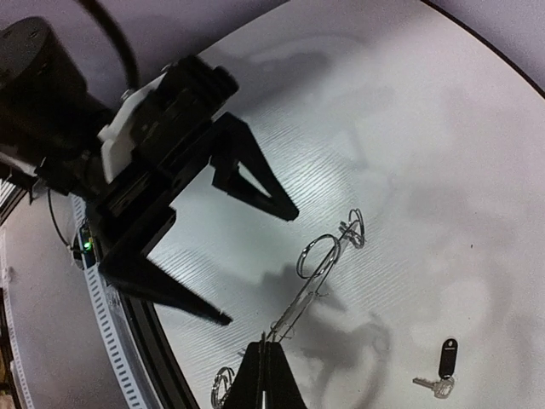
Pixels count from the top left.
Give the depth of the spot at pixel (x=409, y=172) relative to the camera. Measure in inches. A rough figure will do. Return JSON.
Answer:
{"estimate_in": 13}
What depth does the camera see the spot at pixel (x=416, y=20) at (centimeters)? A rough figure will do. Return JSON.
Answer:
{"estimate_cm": 42}
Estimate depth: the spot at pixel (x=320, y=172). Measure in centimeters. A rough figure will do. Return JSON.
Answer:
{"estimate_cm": 38}
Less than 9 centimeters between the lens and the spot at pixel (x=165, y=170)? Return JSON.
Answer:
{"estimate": false}
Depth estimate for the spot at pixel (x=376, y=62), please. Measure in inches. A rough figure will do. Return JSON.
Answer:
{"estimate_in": 16}
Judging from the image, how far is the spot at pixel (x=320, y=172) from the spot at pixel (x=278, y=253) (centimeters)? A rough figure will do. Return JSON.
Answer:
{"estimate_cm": 12}
